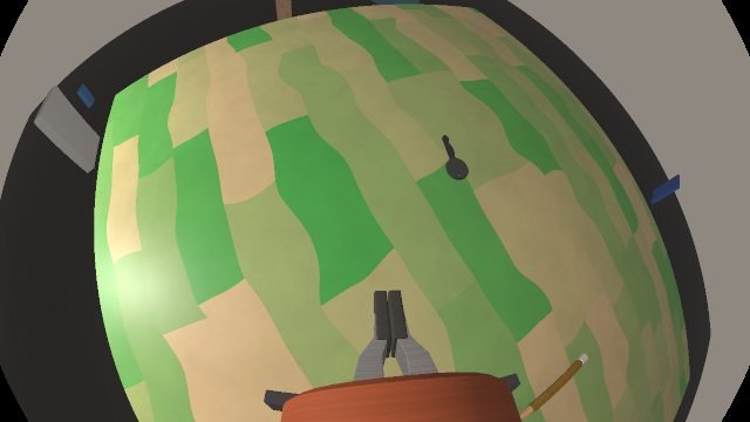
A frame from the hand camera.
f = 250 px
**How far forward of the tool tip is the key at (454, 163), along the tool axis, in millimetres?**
That'd be 137 mm.

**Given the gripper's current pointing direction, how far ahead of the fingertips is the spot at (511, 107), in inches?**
9.2 in.

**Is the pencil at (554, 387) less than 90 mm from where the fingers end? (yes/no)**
No.

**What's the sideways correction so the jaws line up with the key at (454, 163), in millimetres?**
About 76 mm to the right.

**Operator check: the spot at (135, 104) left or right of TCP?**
Left!

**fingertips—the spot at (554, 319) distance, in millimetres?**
Something like 190 mm.

